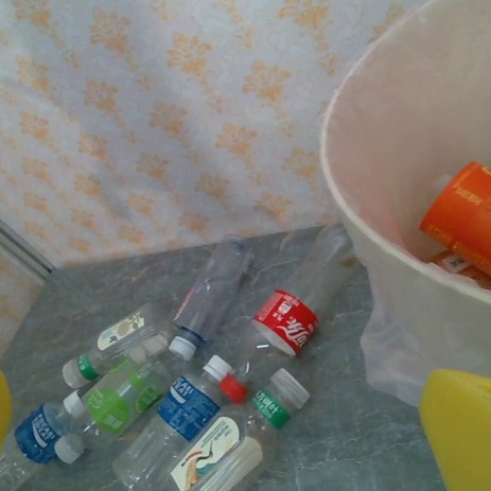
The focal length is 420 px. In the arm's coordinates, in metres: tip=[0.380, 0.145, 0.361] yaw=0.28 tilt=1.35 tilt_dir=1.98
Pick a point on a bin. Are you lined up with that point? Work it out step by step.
Bin: pixel (400, 290)
Going straight down, the gripper lands: below the image
Offset right in the image ≈ 0.047 m
Offset up in the image ≈ 0.055 m
Image right, in the arm's axes = (cos(yaw), sin(yaw)) = (cos(0.28), sin(0.28)) = (0.961, 0.276)
Image up, in the arm's axes = (-sin(yaw), cos(yaw)) = (-0.276, 0.961)
Move = offset right × image right + offset up × image up = 0.047 × (0.961, 0.276) + 0.055 × (-0.276, 0.961) = (0.030, 0.066) m
Target = tip + move = (0.380, 0.145) + (0.030, 0.066) = (0.410, 0.211) m
Length of the move = √(0.030² + 0.066²) = 0.072 m
Lined up (within 0.02 m)? 0.072 ≥ 0.02, so no
